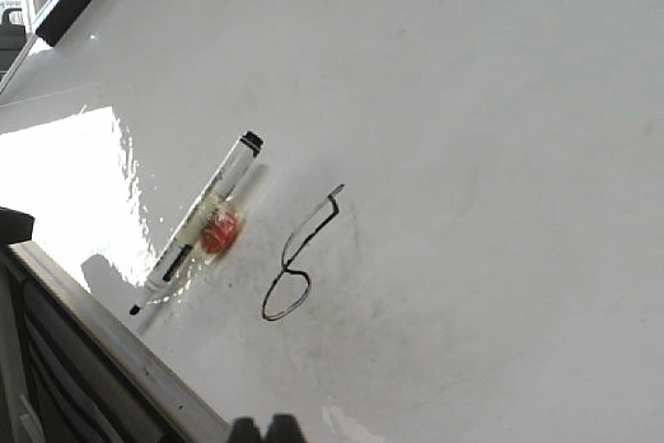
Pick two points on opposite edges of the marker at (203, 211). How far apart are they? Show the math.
Real size: about 14.5 cm
Opposite edges: (140, 309), (255, 133)
Size in pixels = sqrt((255 - 140)^2 + (309 - 133)^2) = 210 px
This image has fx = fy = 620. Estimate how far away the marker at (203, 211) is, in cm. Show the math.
Depth = focal length * real size / size in pixels = 620 * 14.5 / 210 = 42.8 cm
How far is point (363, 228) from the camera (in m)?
0.33
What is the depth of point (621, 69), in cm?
27.1
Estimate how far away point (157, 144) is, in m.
0.53
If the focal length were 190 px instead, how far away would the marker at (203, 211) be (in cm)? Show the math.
Depth = focal length * real size / size in pixels = 190 * 14.5 / 210 = 13.1 cm
